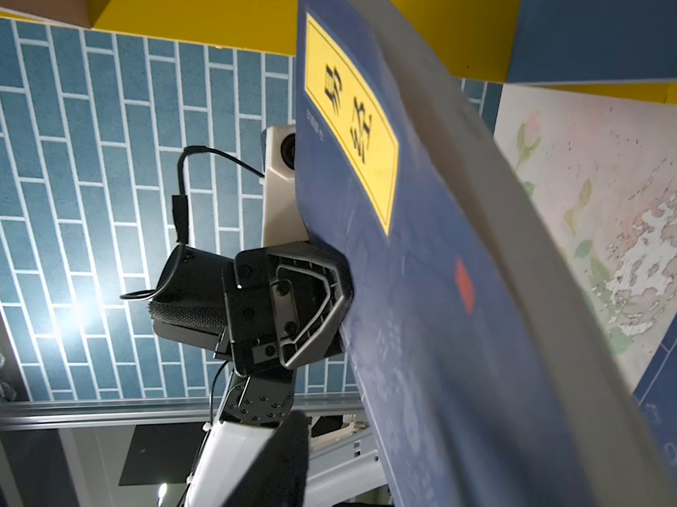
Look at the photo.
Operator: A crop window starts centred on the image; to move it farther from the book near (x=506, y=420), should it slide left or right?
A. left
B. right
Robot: A.
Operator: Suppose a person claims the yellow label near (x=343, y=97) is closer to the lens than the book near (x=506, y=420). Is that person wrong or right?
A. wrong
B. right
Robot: A.
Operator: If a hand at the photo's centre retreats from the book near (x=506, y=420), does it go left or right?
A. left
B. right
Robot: A.
